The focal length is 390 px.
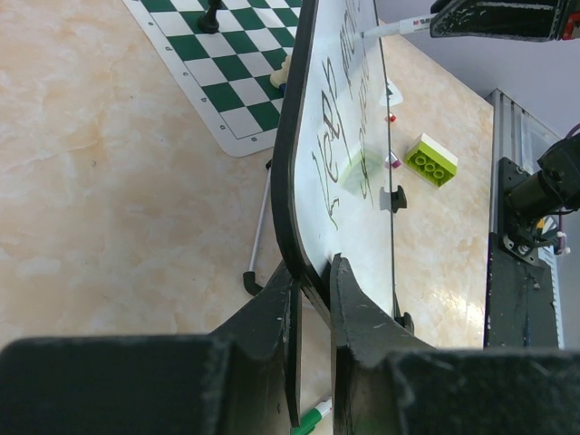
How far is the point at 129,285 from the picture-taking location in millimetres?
305

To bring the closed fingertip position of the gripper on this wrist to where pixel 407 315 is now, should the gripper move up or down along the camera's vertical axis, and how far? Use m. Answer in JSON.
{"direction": "down", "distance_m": 0.083}

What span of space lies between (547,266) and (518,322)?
0.134 meters

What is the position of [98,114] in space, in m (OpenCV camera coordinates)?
(-0.173, -0.093, 0.363)

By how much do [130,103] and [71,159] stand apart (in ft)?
0.274

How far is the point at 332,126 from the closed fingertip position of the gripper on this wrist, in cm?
6.2

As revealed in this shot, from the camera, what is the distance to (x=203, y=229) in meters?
0.354

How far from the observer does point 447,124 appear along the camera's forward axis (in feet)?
2.056

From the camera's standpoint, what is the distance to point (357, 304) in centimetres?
9.6

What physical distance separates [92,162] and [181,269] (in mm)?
118

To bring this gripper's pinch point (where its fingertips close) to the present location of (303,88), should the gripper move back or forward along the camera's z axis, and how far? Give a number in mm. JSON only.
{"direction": "back", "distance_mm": 21}

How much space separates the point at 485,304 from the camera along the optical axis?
464 millimetres

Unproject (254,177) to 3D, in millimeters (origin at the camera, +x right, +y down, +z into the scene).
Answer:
(-36, -41, 405)

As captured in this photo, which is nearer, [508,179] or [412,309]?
[412,309]

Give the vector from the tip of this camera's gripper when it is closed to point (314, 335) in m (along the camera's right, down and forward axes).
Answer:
(0.012, 0.087, 0.201)

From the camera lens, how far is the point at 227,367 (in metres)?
0.040

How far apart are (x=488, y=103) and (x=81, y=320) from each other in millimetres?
754

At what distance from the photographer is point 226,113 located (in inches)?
16.86

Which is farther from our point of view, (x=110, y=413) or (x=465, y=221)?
(x=465, y=221)

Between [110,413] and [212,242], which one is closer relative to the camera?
[110,413]

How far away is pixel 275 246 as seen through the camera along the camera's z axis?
37.7 cm

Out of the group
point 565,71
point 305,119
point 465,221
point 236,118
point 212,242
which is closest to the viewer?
point 305,119

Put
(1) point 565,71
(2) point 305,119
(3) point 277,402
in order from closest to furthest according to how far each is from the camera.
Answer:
(3) point 277,402 → (2) point 305,119 → (1) point 565,71

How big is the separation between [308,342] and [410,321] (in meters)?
0.124

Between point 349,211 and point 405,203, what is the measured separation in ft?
0.956

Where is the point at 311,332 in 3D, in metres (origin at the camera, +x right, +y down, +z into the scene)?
(0.019, 0.103, 0.350)

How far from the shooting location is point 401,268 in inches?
17.06
